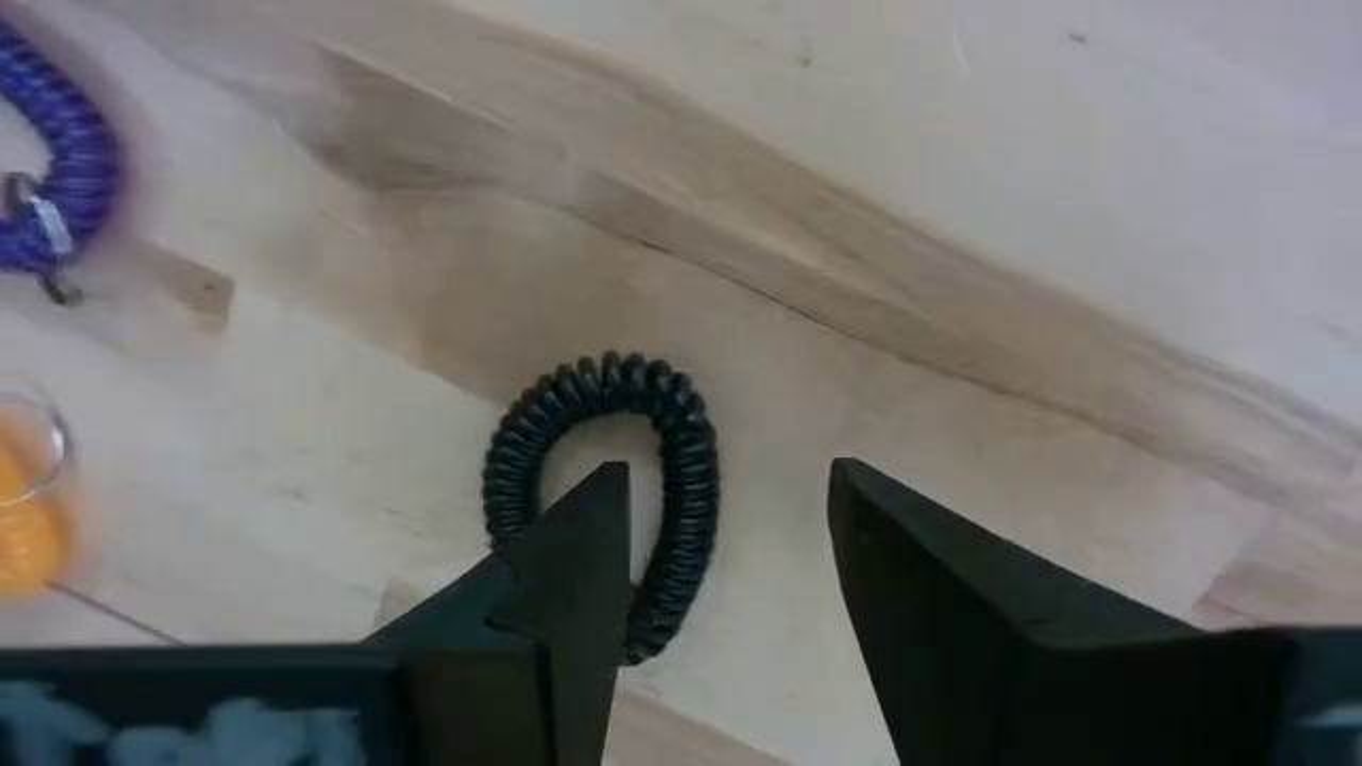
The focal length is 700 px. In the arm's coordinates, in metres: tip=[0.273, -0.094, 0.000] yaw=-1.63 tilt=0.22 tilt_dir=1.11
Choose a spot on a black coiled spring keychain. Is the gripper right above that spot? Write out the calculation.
Black coiled spring keychain: at (688, 490)
Going straight down, the gripper lands at: (752, 469)
Error right in the picture ≈ -0.011 m
Error up in the picture ≈ -0.004 m
Picture right, in the arm's axes = (cos(yaw), sin(yaw)) = (cos(-1.63), sin(-1.63)) = (-0.059, -0.998)
Picture up, in the arm's axes = (-sin(yaw), cos(yaw)) = (0.998, -0.059)
Move = error right × picture right + error up × picture up = -0.011 × (-0.059, -0.998) + (-0.004) × (0.998, -0.059) = (-0.003, 0.011) m
New position = tip + move = (0.273, -0.094) + (-0.003, 0.011) = (0.270, -0.083) m
Distance to move = √((-0.003)² + 0.011²) = 0.011 m
Lined up (within 0.02 m)? 0.011 < 0.02, so yes
